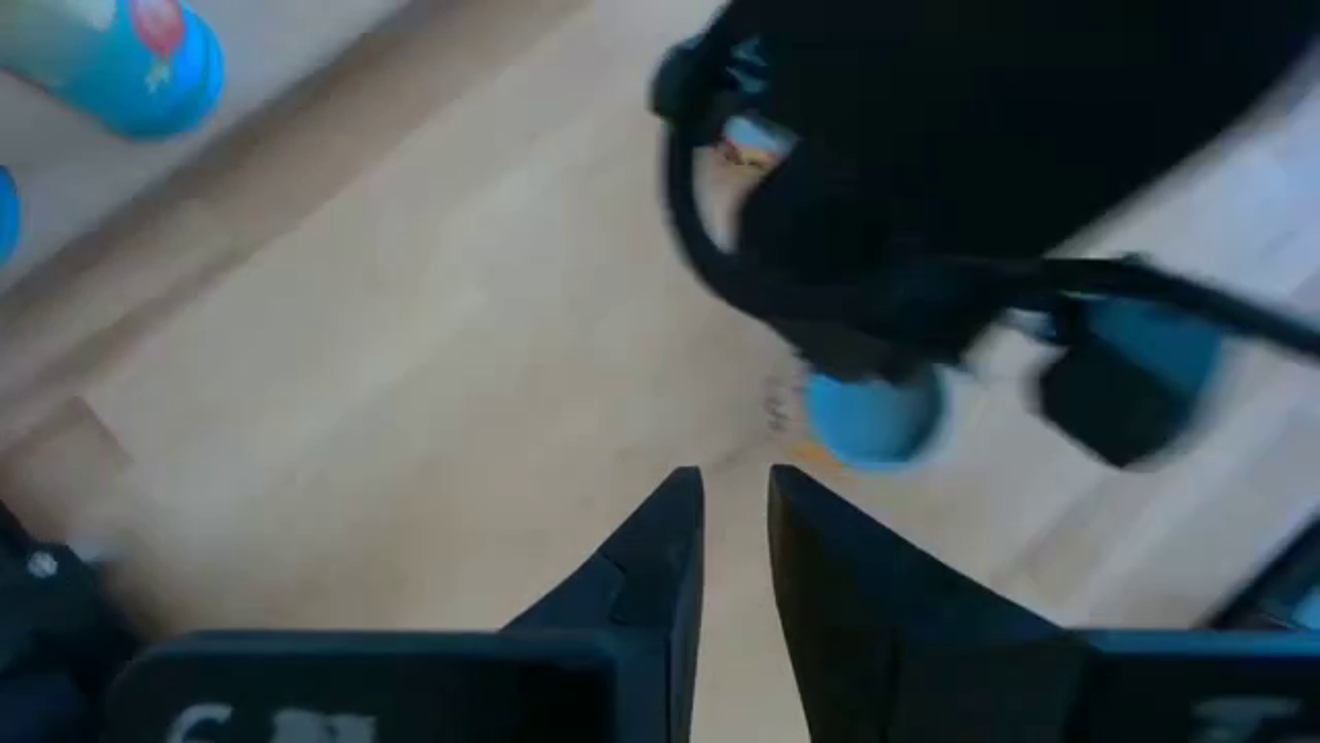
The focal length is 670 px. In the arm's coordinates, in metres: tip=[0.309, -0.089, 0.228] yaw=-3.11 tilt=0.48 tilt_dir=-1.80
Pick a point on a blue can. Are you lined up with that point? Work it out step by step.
Blue can: pixel (120, 54)
Going straight down, the gripper lands at: (625, 469)
Gap right in the picture ≈ -0.200 m
Gap up in the picture ≈ 0.160 m
Picture right, in the arm's axes = (cos(yaw), sin(yaw)) = (cos(-3.11), sin(-3.11)) = (-1.000, -0.032)
Picture up, in the arm's axes = (-sin(yaw), cos(yaw)) = (0.032, -1.000)
Move = gap right × picture right + gap up × picture up = -0.200 × (-1.000, -0.032) + 0.160 × (0.032, -1.000) = (0.205, -0.154) m
Target = tip + move = (0.309, -0.089) + (0.205, -0.154) = (0.514, -0.243) m
Length of the move = √(0.205² + (-0.154)²) = 0.256 m
Lined up (within 0.02 m)? 0.256 ≥ 0.02, so no
